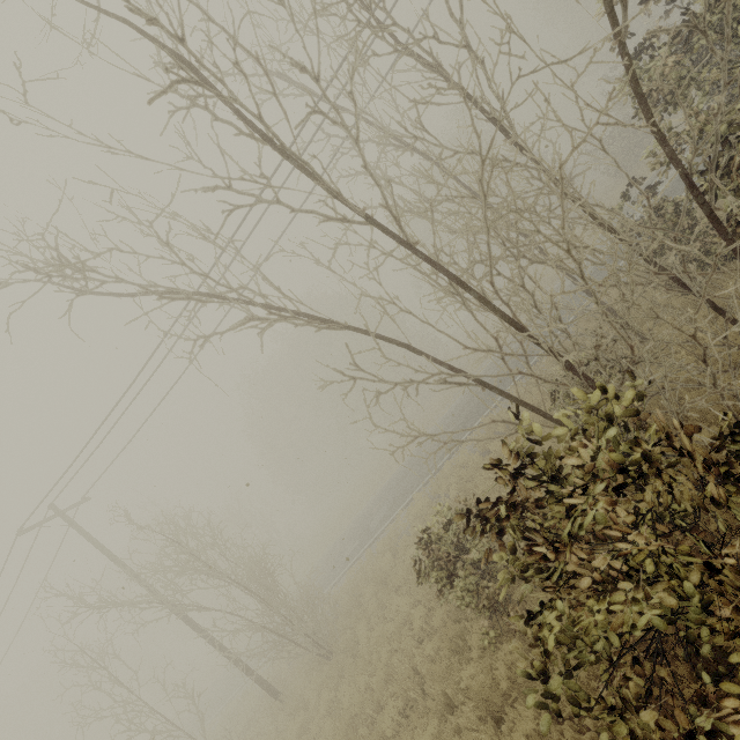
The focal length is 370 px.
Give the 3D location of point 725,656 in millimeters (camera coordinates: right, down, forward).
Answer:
(3859, 3106, 4016)

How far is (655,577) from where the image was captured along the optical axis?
11.1 feet

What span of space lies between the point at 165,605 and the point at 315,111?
15.9 metres

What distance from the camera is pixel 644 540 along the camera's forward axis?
8.50 feet

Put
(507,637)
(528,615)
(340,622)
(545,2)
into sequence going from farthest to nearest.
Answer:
1. (545,2)
2. (340,622)
3. (507,637)
4. (528,615)

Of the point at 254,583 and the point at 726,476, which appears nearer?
the point at 726,476

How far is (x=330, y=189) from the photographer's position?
4.55 metres

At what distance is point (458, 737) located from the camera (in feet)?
22.2

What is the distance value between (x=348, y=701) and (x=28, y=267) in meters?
12.6

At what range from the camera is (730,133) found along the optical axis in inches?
217

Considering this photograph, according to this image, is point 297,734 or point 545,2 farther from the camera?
point 545,2

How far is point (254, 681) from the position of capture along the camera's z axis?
14.4 m

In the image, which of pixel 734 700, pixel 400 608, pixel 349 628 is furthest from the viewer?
pixel 349 628

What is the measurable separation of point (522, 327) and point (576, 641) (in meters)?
3.53

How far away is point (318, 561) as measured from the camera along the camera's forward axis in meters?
28.0

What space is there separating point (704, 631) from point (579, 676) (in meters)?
3.55

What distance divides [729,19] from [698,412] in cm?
552

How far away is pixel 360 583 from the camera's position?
15.8 meters

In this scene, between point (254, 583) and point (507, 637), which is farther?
point (254, 583)
